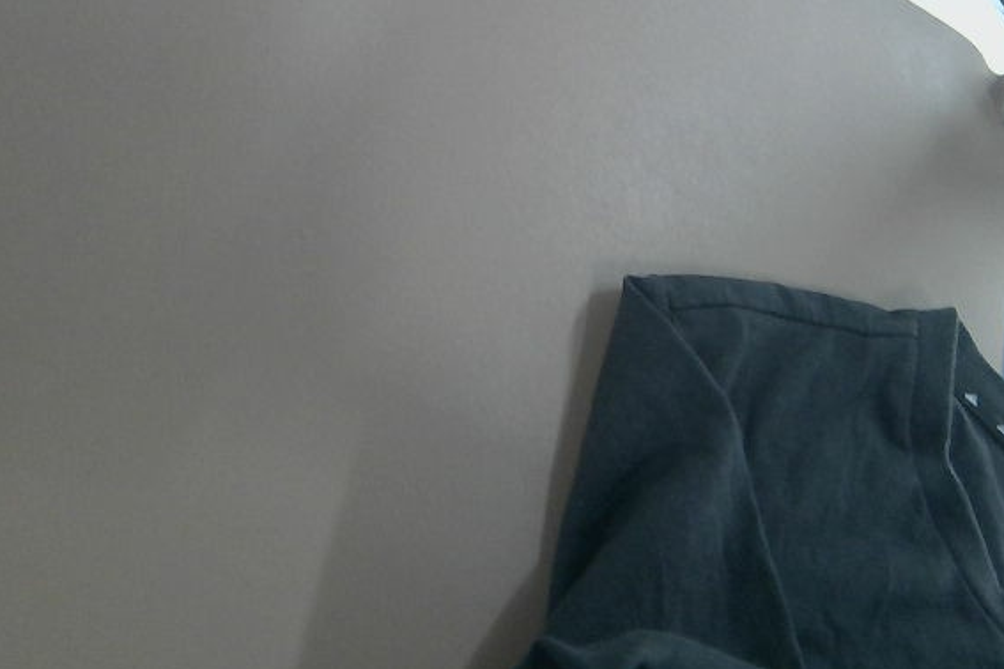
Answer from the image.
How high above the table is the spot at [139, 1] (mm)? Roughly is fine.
0 millimetres
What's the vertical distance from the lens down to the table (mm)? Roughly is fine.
226 millimetres
